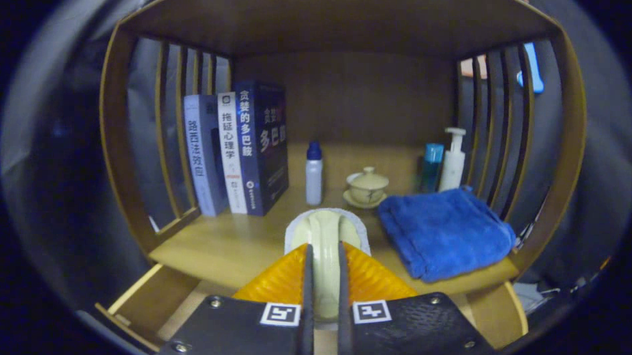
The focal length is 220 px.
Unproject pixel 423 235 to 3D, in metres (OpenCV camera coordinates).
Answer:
(0.127, 0.082, 0.232)

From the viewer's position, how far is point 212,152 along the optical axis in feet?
1.152

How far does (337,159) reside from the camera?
49.5 cm

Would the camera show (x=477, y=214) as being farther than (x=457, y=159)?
No

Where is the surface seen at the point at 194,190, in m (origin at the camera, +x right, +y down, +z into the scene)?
(-0.220, 0.030, 0.354)

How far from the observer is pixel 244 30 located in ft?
0.853

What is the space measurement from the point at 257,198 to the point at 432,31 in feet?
1.447

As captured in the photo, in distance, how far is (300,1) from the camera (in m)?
0.177

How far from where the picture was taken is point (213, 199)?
36.6 cm

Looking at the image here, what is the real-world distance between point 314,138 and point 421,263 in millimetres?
369

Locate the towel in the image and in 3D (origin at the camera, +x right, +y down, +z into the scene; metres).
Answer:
(445, 234), at (0.157, 0.084, 0.228)

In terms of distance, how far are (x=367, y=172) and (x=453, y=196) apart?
0.555 ft

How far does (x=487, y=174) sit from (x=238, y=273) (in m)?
0.439

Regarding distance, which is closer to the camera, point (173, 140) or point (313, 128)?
point (173, 140)

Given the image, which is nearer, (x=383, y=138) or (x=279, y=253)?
(x=279, y=253)

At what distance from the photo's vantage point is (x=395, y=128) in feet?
1.477

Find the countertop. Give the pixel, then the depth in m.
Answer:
(227, 248), 0.292 m

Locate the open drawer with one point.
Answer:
[149, 301]

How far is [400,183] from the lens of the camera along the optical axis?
0.496 meters

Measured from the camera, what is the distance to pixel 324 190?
505 mm
